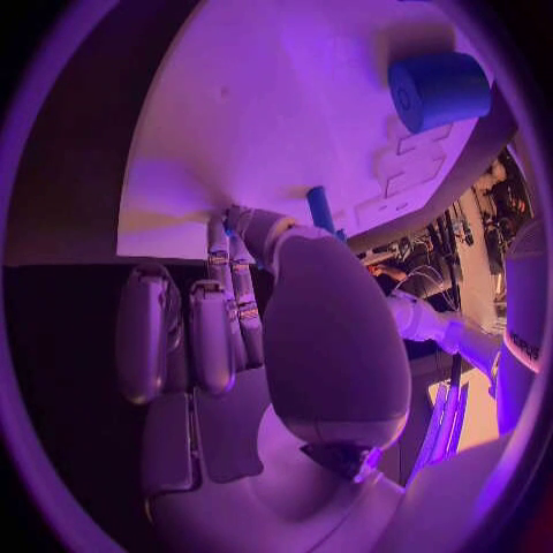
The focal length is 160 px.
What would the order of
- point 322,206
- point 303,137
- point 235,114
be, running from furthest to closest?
1. point 322,206
2. point 303,137
3. point 235,114

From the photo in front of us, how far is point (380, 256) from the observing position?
55.49 inches

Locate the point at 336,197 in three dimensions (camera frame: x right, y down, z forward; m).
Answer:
(0.074, -0.073, 0.161)

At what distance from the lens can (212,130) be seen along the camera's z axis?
65 millimetres

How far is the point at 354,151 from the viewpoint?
0.10 meters

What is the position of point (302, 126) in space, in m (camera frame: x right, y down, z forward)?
(0.018, -0.072, 0.076)

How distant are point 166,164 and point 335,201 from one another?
0.17 meters

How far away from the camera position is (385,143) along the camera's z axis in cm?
9.0

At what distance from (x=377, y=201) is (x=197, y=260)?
28.3 cm

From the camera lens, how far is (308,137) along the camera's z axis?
3.32 inches

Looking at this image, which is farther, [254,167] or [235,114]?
[254,167]

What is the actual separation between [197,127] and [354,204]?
7.63 inches

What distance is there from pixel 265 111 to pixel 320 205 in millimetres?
73

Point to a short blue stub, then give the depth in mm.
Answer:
(322, 207), 117 mm

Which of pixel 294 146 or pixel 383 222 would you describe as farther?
pixel 383 222

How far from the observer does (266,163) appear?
0.10 metres

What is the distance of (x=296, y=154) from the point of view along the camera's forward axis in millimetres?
97

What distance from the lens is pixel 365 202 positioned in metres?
0.18
